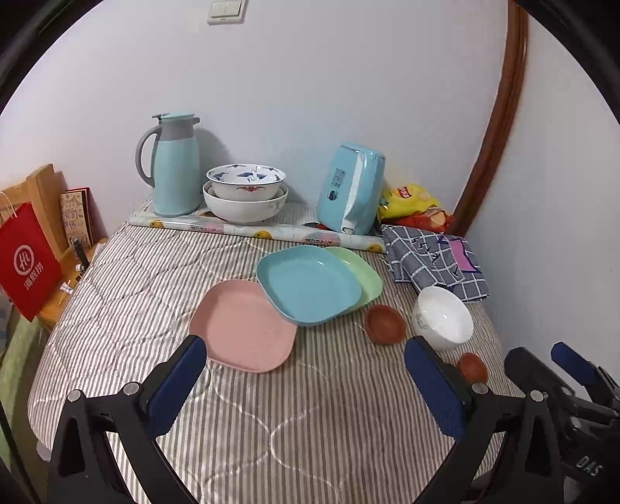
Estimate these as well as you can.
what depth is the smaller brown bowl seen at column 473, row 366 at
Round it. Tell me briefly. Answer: Depth: 12 inches.
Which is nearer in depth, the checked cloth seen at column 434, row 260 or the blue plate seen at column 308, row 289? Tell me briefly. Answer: Looks like the blue plate.
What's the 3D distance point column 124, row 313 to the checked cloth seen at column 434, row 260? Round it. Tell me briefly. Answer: roughly 24 inches
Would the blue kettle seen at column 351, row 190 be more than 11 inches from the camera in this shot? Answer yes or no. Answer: yes
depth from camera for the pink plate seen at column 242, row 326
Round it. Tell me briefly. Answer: Approximately 13 inches.
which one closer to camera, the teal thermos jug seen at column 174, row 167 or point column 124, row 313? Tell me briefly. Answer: The closer one is point column 124, row 313.
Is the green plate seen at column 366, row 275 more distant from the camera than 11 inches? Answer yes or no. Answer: yes
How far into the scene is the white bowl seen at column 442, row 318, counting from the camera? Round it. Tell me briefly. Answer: About 15 inches.
